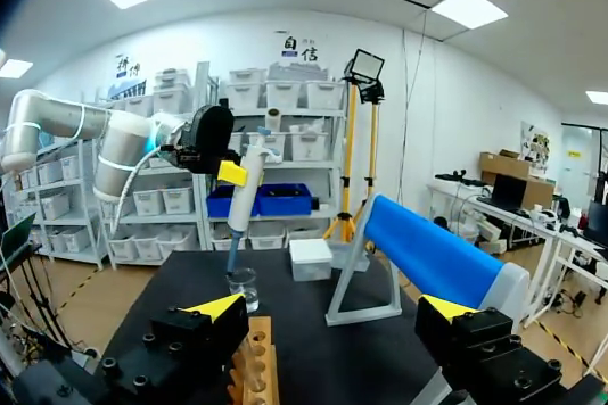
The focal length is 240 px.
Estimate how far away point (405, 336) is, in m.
0.41
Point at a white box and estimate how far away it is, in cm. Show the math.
Location: (310, 254)
Edge pixels: (292, 261), (332, 259)
Apparent size = √((332 - 292)² + (261 - 259)²) = 40 px
True size ≈ 10.2 cm
Depth = focal length · true size / apparent size = 240 · 10.2 / 40 = 61.2 cm
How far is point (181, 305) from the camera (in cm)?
45.0
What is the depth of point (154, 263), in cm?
174.1
